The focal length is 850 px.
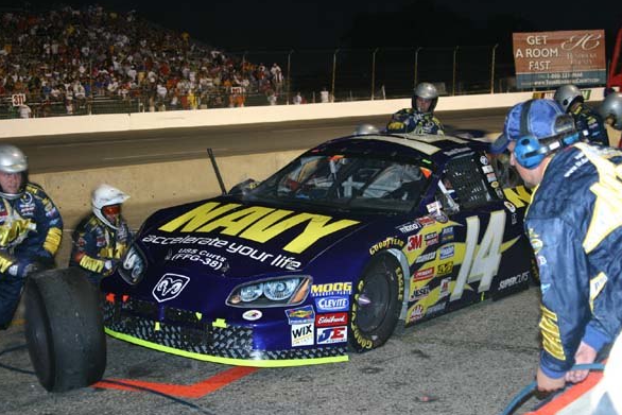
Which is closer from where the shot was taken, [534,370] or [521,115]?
[521,115]

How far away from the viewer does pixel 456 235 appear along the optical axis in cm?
644

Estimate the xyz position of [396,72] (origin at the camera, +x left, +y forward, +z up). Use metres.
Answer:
(-3.33, 32.99, 5.25)

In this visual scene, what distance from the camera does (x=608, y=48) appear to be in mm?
65247

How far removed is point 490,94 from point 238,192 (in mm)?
29717

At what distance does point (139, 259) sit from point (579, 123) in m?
6.10

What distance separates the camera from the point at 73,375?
4.96 m

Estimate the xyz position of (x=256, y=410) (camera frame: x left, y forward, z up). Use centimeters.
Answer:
(31, 486, -116)

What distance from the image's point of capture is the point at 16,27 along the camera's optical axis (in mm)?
30460

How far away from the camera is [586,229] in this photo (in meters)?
2.86

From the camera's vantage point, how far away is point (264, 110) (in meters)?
29.4

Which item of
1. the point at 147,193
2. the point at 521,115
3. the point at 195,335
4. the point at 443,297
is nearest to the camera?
the point at 521,115

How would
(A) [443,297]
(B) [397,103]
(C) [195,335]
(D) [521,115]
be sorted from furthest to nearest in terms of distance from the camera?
(B) [397,103] → (A) [443,297] → (C) [195,335] → (D) [521,115]

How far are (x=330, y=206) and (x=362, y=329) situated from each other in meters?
1.17

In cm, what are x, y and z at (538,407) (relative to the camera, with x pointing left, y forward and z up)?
(-68, 252, -60)

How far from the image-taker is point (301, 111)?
30.2 m

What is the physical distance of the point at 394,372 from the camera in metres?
5.49

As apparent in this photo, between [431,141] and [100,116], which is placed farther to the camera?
[100,116]

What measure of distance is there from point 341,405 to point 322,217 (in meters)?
1.63

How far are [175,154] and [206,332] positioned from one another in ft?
46.6

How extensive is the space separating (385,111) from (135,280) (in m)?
26.7

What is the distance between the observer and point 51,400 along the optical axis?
501 centimetres

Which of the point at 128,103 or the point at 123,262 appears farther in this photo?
the point at 128,103
